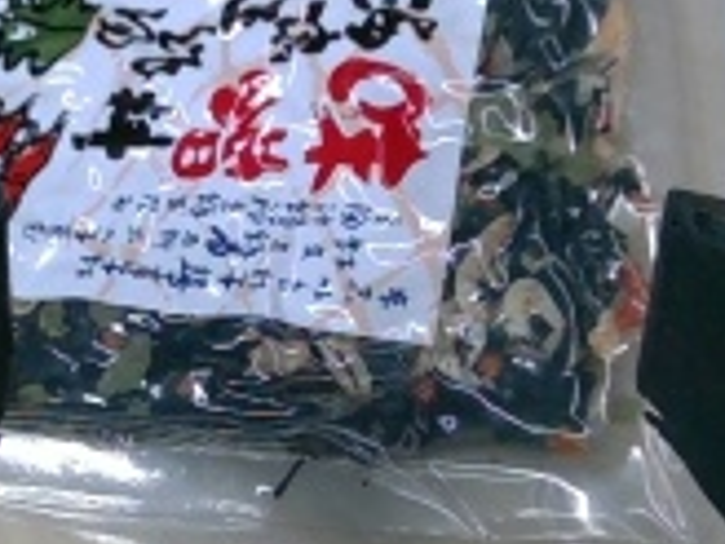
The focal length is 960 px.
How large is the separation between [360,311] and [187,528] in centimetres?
4.6

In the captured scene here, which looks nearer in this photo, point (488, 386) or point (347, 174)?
point (488, 386)

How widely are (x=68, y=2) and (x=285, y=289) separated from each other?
99 millimetres

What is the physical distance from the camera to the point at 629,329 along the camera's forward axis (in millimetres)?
165

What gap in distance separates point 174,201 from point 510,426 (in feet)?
0.239

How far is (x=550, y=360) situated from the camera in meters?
0.160

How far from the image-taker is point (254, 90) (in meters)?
0.191

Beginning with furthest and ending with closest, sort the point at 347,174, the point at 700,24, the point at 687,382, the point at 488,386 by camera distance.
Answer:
1. the point at 700,24
2. the point at 347,174
3. the point at 488,386
4. the point at 687,382

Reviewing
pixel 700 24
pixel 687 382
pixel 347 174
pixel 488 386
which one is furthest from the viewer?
pixel 700 24

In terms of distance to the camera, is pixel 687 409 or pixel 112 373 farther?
pixel 112 373

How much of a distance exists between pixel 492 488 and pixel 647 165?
0.069 meters

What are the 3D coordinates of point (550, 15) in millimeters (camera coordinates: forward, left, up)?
(196, -37, 52)

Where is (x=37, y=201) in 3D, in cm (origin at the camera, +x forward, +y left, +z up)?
(18.6, 6.5, 1.4)

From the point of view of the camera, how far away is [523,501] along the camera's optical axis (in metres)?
0.158

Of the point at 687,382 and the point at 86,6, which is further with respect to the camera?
the point at 86,6

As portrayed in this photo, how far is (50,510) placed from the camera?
6.62 inches

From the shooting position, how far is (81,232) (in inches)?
7.09

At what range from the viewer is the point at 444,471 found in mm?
161

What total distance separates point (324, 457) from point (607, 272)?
5.6cm

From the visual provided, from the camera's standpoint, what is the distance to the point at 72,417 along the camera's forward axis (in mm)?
164

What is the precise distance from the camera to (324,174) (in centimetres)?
17.9

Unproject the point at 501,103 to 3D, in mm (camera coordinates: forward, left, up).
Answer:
(185, -26, 32)

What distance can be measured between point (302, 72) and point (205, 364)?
0.064 metres
